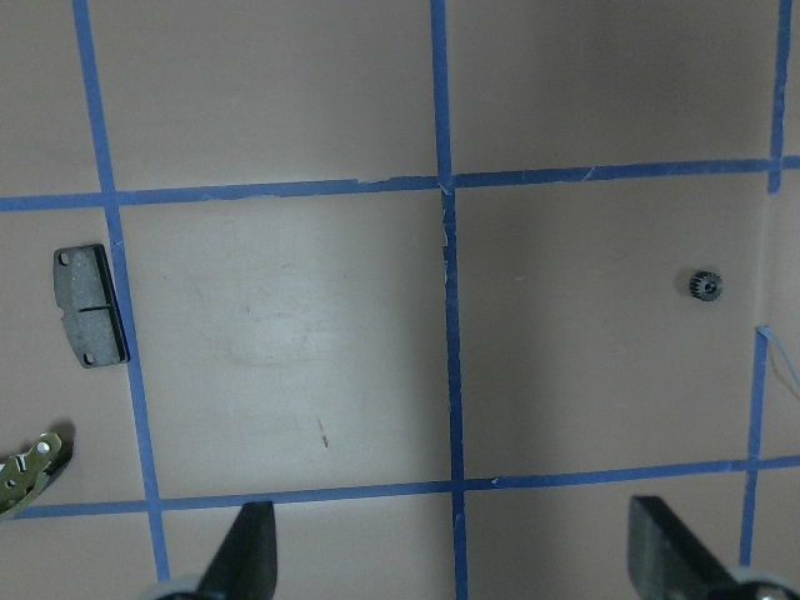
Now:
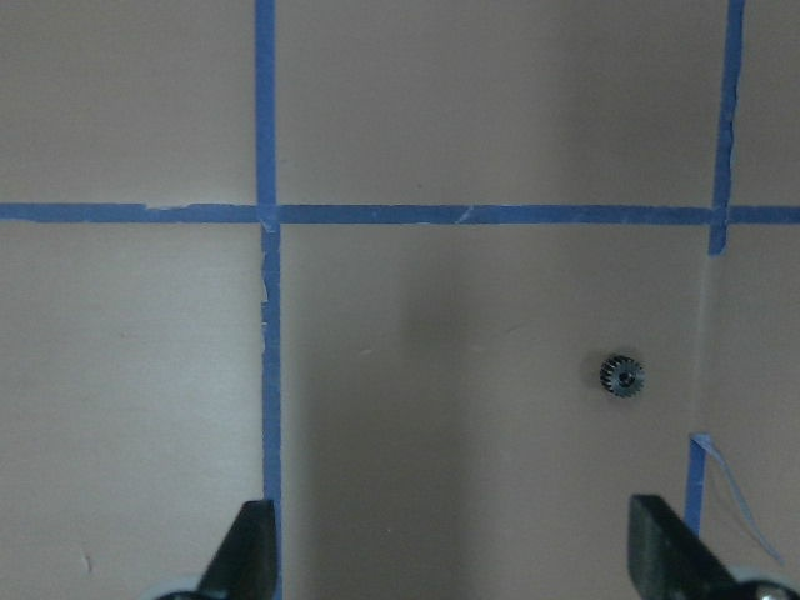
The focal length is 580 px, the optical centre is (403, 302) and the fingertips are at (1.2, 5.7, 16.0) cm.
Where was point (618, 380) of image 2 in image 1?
[704, 289]
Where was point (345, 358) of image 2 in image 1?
[504, 283]
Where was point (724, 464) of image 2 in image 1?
[781, 348]
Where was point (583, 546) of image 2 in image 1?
[680, 414]
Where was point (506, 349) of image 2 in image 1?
[621, 271]
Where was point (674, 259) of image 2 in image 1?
[742, 198]
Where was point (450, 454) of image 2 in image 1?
[582, 351]
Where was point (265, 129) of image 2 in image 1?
[442, 119]
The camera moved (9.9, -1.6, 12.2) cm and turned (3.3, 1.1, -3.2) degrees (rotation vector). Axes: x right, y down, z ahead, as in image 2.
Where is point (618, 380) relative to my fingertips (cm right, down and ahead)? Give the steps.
Match in image 1: (704, 289)
Lens distortion: small
Without the rotation = (704, 289) rotated by (-3.3, -1.1, 3.2) degrees = (690, 339)
Shift in x = 690 - 618 = 72 px
Pixels from centre = 690 - 403 = 287 px
Depth = (focal length * move right - pixels from centre * move ahead) / shift = (580 * 9.9 - 287 * 12.2) / 72 = (5742 - 3501.4) / 72 = 2240.6 / 72 = 31.1 cm
Right of the camera = (x - centre x) * depth / focal length = (618 - 403) * 31.1 / 580 = 11.5 cm
Down from the camera = (y - centre y) * depth / focal length = (380 - 302) * 31.1 / 580 = 4.2 cm
Offset = (right, down, depth) - fingertips = (11.5, 4.2, 31.1) - (1.2, 5.7, 16.0) = (10.3, -1.5, 15.1) cm
Would closing now pinch that exact spot? no
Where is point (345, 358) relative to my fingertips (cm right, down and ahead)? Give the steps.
Match in image 1: (504, 283)
Lens distortion: small
Without the rotation = (504, 283) rotated by (-3.3, -1.1, 3.2) degrees = (493, 322)
Shift in x = 493 - 345 = 148 px
Pixels from centre = 493 - 403 = 90 px
Depth = (focal length * move right - pixels from centre * move ahead) / shift = (580 * 9.9 - 90 * 12.2) / 148 = (5742 - 1098) / 148 = 4644 / 148 = 31.4 cm
Right of the camera = (x - centre x) * depth / focal length = (345 - 403) * 31.4 / 580 = -3.1 cm
Down from the camera = (y - centre y) * depth / focal length = (358 - 302) * 31.4 / 580 = 3.0 cm
Offset = (right, down, depth) - fingertips = (-3.1, 3.0, 31.4) - (1.2, 5.7, 16.0) = (-4.3, -2.7, 15.4) cm
Would closing now pinch that exact spot? no
